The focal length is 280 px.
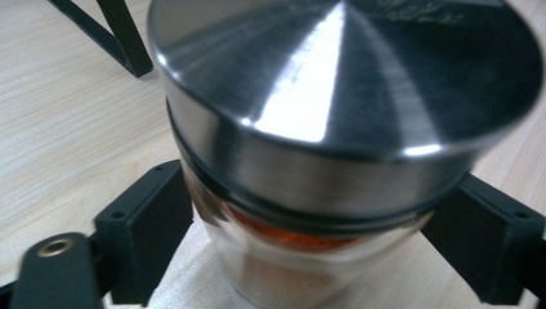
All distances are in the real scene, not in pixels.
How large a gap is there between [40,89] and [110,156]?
0.283ft

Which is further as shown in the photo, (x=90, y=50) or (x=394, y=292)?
(x=90, y=50)

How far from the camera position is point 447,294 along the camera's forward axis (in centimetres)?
14.9

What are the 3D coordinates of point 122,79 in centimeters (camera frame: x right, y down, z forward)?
(-11.2, -5.7, 20.8)

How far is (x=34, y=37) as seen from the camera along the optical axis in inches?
9.07

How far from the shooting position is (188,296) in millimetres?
135

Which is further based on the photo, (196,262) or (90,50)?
(90,50)

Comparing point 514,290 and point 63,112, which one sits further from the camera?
point 63,112

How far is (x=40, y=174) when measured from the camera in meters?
0.16

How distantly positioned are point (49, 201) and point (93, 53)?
0.13 m

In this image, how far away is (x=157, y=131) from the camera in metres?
0.18

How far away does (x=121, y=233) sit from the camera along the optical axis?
0.06 meters

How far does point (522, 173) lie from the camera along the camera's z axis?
197mm

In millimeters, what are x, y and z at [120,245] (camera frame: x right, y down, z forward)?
(-34, 20, 62)

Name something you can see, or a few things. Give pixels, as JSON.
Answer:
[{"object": "squat jar", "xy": [322, 110]}]

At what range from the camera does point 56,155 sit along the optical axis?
0.549ft

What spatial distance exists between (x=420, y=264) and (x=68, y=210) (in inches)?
7.72
